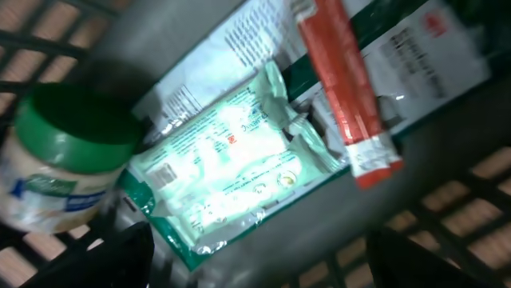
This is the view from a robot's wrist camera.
Rotating the picture 90 degrees counterclockwise, which would sit farther left, the red tube near <343, 88> or the green lid near <68, 160>?
the red tube
Cutting a strip off one side of this photo to lose the red tube near <343, 88> but keep the green lid near <68, 160>, which side should I cut, right or left?
right
If the photo were rotated 90 degrees clockwise, which would be further left: the red tube near <343, 88> or the green lid near <68, 160>?
the green lid
After mirroring the image top-to-bottom, is the green lid near <68, 160> on the left or right side?
left
